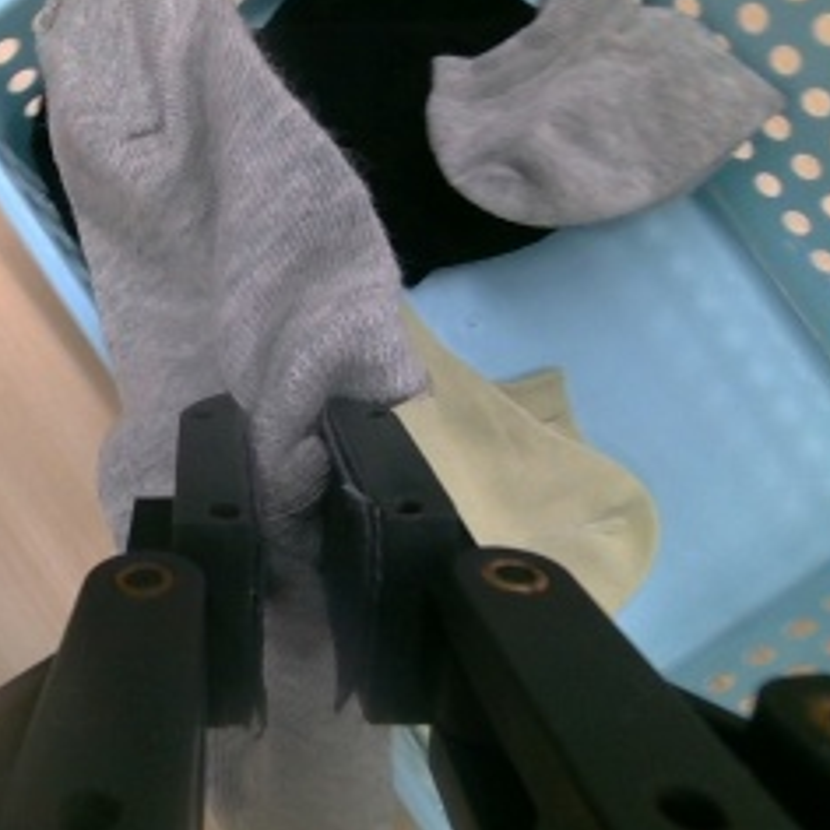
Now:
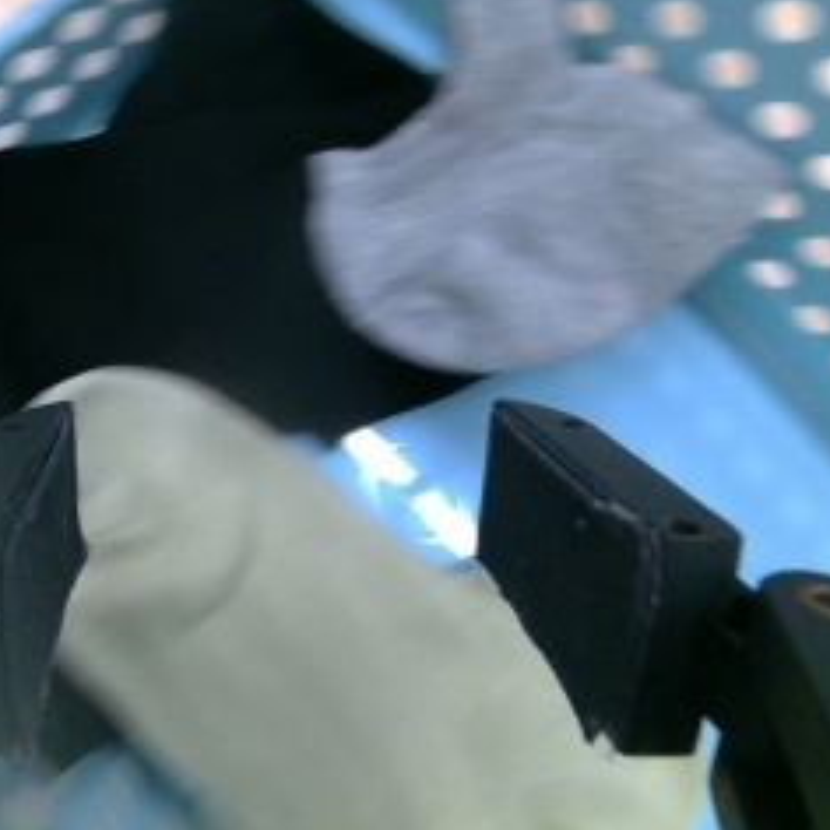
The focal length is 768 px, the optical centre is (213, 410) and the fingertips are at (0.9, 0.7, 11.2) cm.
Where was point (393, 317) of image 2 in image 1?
[477, 180]
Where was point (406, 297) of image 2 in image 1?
[487, 166]
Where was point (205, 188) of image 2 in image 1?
[351, 75]
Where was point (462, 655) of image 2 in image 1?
[490, 441]
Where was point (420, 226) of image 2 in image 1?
[504, 117]
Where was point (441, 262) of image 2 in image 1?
[516, 143]
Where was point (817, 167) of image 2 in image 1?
[804, 98]
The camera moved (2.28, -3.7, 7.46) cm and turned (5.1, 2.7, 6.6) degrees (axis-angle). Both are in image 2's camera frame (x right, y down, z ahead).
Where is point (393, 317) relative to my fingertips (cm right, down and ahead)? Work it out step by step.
In image 1: (477, 180)
Lens distortion: small
Without the rotation = (477, 180) rotated by (-5.1, -2.7, -6.6) degrees = (408, 230)
Disparity in y = 230 - 317 = -87 px
Pixels from centre = 230 - 410 = -180 px
Depth = (focal length * move down - pixels from centre * move ahead) / disparity = (768 * (-3.7) - (-180) * 7.46) / (-87) = (-2841.6 - (-1342.8)) / (-87) = -1498.8 / (-87) = 17.2 cm
Right of the camera = (x - centre x) * depth / focal length = (393 - 213) * 17.2 / 768 = 4.0 cm
Down from the camera = (y - centre y) * depth / focal length = (317 - 410) * 17.2 / 768 = -2.1 cm
Offset = (right, down, depth) - fingertips = (4.0, -2.1, 17.2) - (0.9, 0.7, 11.2) = (3.1, -2.8, 6.0) cm
Between the fingers? no
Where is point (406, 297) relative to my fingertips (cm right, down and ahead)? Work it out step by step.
In image 1: (487, 166)
Lens distortion: small
Without the rotation = (487, 166) rotated by (-5.1, -2.7, -6.6) degrees = (416, 216)
Disparity in y = 216 - 297 = -81 px
Pixels from centre = 216 - 410 = -194 px
Depth = (focal length * move down - pixels from centre * move ahead) / disparity = (768 * (-3.7) - (-194) * 7.46) / (-81) = (-2841.6 - (-1447.24)) / (-81) = -1394.36 / (-81) = 17.2 cm
Right of the camera = (x - centre x) * depth / focal length = (406 - 213) * 17.2 / 768 = 4.3 cm
Down from the camera = (y - centre y) * depth / focal length = (297 - 410) * 17.2 / 768 = -2.5 cm
Offset = (right, down, depth) - fingertips = (4.3, -2.5, 17.2) - (0.9, 0.7, 11.2) = (3.4, -3.2, 6.0) cm
Between the fingers? no
